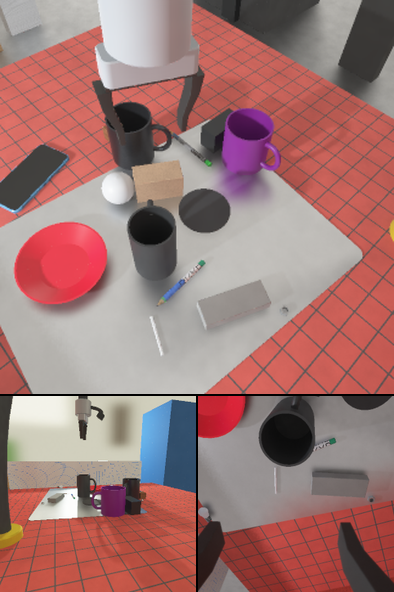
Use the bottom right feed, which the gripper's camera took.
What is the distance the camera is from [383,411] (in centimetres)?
33.5

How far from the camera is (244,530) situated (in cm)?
49.2

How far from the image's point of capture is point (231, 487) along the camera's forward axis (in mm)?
430

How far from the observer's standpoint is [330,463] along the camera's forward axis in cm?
38.8

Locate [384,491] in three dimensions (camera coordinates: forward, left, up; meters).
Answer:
(0.411, -0.176, 0.005)

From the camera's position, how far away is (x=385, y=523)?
455 millimetres

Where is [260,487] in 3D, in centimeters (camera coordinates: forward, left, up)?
(42.5, 7.0, 1.2)

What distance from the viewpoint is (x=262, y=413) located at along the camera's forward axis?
13.79 inches

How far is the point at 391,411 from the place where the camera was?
0.33m

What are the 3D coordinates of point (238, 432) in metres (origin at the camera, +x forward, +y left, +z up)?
(0.370, 0.098, 0.105)

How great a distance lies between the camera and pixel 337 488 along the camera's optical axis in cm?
39.1

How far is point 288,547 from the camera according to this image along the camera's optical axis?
1.682 feet
